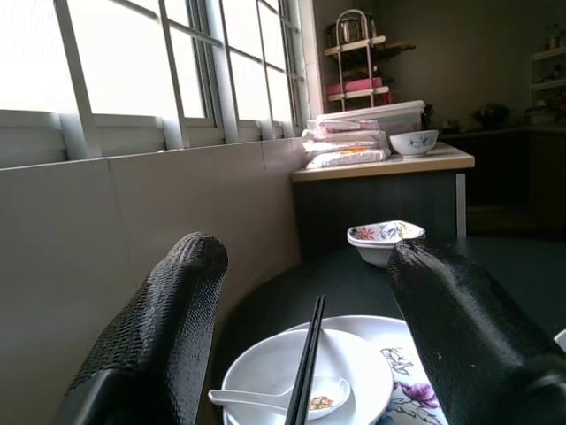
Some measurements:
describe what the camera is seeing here Two black gripper fingers frame a dark table set with dishes and utensils, with a barred window on the left and a cluttered counter in the background.
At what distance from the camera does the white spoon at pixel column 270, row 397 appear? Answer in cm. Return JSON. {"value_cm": 27.2}
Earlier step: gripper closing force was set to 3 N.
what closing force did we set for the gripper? The gripper closing force was set to 3 N.
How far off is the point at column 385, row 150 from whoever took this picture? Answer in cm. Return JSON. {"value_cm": 90.1}
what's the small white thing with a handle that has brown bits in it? It's a spoon holding some small brown bits.
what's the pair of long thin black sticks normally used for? They're chopsticks, used for picking up food when eating.
